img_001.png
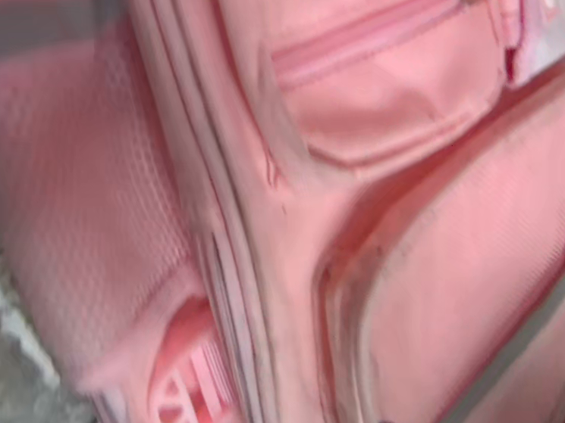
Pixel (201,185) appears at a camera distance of 4.4 in.
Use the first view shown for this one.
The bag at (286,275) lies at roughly 5.1 in from the camera.
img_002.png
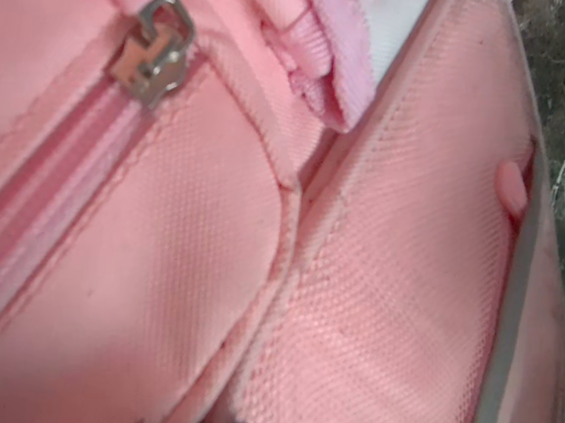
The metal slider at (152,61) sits 3.0 in from the camera.
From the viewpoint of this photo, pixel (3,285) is 2.6 in away.
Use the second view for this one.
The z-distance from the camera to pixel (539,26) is 17.4 in.
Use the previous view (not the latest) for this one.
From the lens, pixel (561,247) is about 9.9 in away.
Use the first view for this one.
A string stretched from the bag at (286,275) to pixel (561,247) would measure 6.8 in.
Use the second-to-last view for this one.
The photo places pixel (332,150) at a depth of 5.2 in.
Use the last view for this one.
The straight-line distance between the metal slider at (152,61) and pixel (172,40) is 0.2 in.
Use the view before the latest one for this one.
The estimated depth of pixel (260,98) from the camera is 4.4 in.
